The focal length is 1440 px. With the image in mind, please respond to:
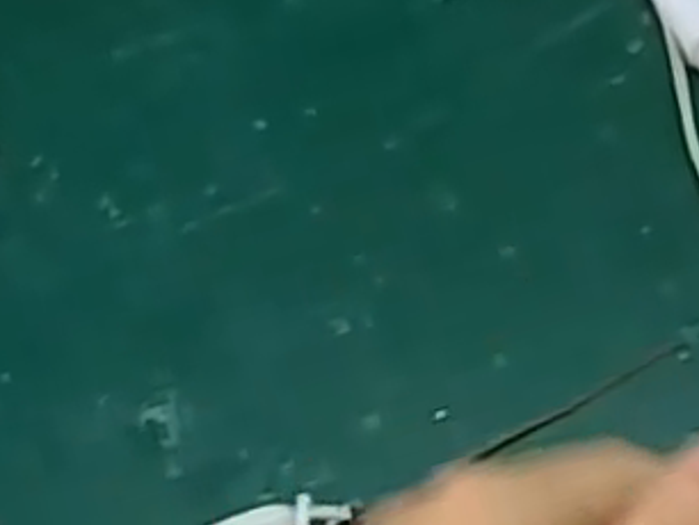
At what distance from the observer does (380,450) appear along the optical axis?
395 mm

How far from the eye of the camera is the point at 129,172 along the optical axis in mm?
448

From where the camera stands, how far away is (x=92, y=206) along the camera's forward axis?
1.450 feet

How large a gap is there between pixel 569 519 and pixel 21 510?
17.6 centimetres

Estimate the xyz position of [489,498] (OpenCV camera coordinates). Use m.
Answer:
(0.027, 0.045, 0.270)

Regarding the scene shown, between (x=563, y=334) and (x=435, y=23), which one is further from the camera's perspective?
(x=435, y=23)

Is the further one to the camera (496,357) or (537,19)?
(537,19)

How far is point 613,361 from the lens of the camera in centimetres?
40.8

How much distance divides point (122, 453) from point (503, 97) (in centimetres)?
16.5

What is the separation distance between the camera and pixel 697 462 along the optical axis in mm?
263

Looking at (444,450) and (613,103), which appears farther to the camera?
(613,103)

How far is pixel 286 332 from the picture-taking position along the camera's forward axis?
1.366ft

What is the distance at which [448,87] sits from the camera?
1.515 ft

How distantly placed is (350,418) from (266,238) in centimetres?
6.5

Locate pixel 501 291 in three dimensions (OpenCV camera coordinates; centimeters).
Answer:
(4.5, 0.8, 42.2)

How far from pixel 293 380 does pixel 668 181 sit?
13.0 cm

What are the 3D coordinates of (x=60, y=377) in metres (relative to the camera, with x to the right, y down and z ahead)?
(-0.082, 0.033, 0.412)

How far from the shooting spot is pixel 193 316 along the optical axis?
1.380ft

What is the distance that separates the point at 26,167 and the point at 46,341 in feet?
0.201

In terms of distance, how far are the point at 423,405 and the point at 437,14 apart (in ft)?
0.468

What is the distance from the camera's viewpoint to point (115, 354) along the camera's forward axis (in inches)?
16.36
